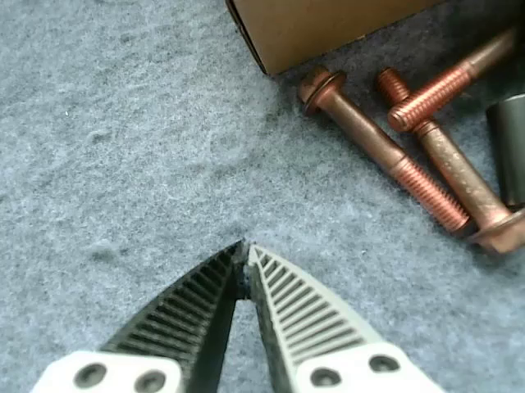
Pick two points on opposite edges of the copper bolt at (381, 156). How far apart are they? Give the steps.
Physical size ≈ 6.5 cm
Edge pixels: (309, 74), (429, 211)
Size in pixels = sqrt((429 - 309)^2 + (211 - 74)^2) = 182 px
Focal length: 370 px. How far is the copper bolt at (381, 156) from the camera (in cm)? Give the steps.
Depth = focal length * physical size / size in pixels = 370 * 6.5 / 182 = 13.2 cm
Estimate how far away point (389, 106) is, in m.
0.138
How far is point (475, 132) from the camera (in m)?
0.132
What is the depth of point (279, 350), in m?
0.085
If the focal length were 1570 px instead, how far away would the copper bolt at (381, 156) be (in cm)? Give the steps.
Depth = focal length * physical size / size in pixels = 1570 * 6.5 / 182 = 56.1 cm
